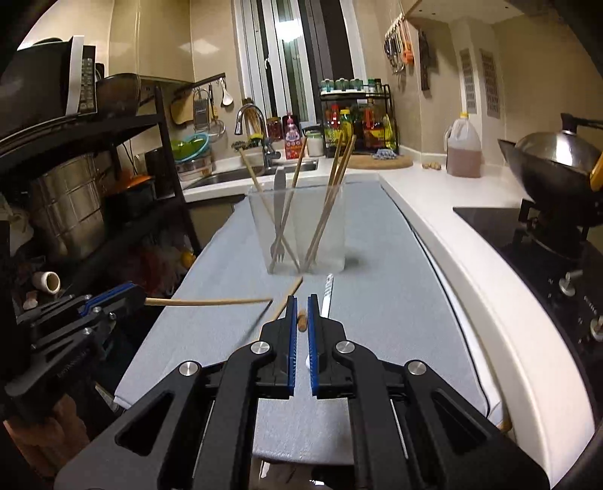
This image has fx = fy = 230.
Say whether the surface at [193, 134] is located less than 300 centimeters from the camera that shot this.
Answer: yes
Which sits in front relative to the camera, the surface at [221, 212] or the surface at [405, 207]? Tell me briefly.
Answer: That would be the surface at [405, 207].
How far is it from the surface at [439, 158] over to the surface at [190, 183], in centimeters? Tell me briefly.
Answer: Best guess: 126.2 centimeters.
